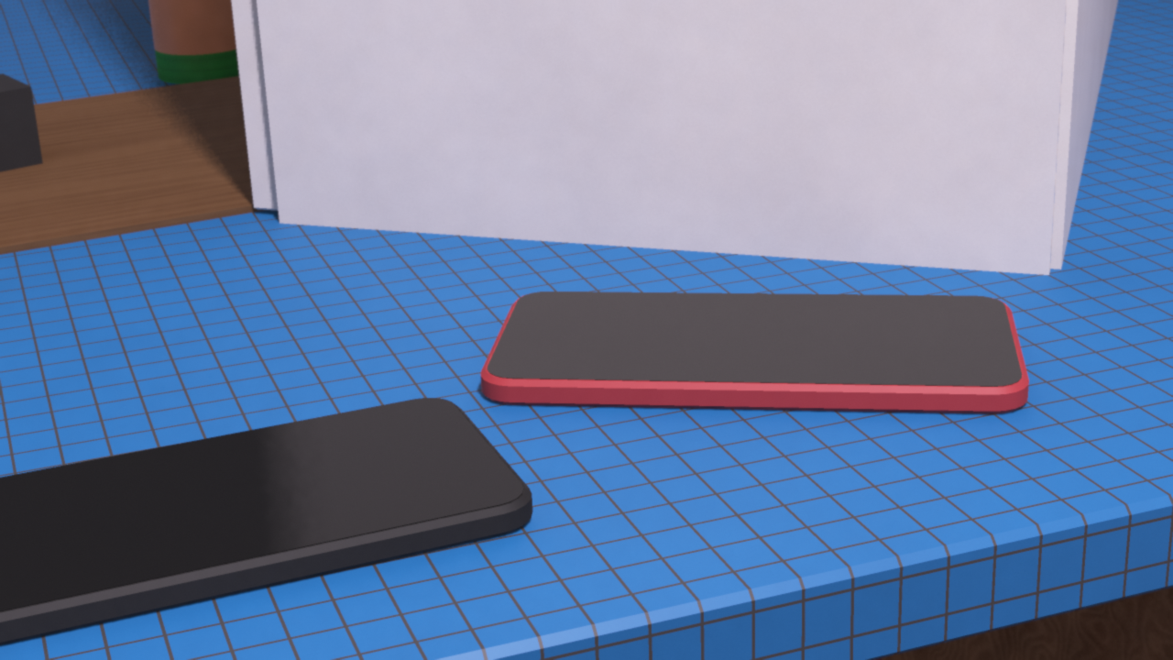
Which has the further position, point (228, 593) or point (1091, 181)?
point (1091, 181)

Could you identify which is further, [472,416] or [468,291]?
[468,291]

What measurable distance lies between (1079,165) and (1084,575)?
0.278m

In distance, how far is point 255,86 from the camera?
0.677 metres

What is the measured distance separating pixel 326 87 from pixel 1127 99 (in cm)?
37.1

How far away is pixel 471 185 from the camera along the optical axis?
2.152ft

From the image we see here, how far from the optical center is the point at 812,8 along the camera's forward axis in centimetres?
59.4

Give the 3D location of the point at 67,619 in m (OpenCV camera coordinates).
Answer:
(-0.117, 0.065, 0.407)

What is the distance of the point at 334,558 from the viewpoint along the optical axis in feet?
1.402

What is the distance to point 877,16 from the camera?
23.17 inches

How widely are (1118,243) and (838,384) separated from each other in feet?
0.581

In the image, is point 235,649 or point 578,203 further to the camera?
point 578,203

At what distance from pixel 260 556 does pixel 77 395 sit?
0.142 m

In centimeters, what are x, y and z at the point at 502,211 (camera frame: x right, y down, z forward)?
(-3.1, -4.3, 65.6)

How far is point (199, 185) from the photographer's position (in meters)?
0.727

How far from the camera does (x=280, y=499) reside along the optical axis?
44.9 cm

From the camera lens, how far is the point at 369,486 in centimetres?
45.4

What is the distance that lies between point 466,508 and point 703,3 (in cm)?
23.5

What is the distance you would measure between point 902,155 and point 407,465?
22.6cm

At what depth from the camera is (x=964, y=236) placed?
1.990ft

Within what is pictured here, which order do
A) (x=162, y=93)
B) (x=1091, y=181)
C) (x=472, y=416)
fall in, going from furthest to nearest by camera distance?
(x=162, y=93), (x=1091, y=181), (x=472, y=416)

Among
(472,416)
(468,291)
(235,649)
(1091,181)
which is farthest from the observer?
(1091,181)

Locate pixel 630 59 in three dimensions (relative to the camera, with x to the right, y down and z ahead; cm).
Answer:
(1.5, -9.3, 62.0)
